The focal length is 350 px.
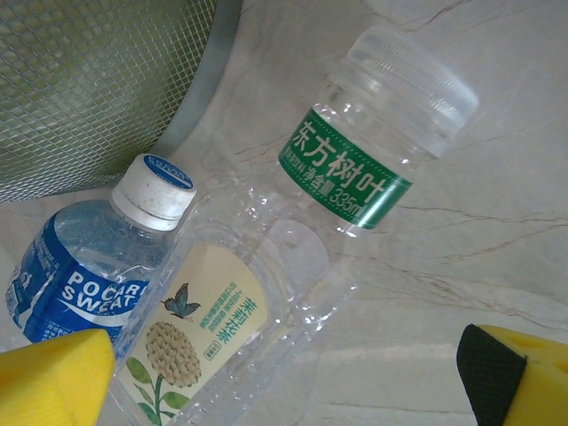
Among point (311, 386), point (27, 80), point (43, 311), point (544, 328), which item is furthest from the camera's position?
point (311, 386)

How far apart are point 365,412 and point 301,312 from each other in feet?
0.17

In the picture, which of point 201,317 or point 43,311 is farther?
point 43,311

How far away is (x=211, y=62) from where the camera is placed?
0.496ft

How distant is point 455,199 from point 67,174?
153 millimetres

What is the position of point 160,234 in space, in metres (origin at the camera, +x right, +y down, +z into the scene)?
(-0.053, 0.009, 0.155)

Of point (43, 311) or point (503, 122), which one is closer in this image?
point (503, 122)

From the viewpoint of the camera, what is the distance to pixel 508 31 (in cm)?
11.4

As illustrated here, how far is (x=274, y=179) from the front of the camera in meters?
0.16

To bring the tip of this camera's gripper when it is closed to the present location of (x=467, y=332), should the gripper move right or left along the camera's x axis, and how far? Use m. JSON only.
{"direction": "right", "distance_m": 0.047}

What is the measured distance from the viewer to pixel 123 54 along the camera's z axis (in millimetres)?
114

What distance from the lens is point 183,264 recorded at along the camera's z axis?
0.11 metres

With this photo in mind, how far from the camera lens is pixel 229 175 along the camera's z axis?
0.547ft

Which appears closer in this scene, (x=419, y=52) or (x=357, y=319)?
(x=419, y=52)

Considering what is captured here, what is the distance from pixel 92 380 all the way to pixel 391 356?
0.11 metres

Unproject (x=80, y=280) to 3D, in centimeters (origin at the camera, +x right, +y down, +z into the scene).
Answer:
(-7.9, 2.6, 13.7)

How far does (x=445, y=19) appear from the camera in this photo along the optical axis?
121mm

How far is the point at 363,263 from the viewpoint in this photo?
0.472 ft

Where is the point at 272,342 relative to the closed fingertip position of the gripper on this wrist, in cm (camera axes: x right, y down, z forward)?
(-0.5, 2.6, 7.4)

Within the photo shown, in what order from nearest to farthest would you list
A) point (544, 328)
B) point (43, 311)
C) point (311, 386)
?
point (544, 328) < point (43, 311) < point (311, 386)

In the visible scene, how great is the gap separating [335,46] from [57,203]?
20.0 cm

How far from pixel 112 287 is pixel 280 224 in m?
0.07

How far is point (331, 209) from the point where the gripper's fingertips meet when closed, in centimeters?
4.0

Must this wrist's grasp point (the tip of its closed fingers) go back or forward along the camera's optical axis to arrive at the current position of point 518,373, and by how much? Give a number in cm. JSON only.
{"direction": "back", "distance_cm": 2.1}

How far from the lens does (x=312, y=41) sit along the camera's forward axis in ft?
0.47

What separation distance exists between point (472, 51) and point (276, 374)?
15.7cm

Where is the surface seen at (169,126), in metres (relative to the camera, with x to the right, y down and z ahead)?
(-0.050, -0.040, 0.157)
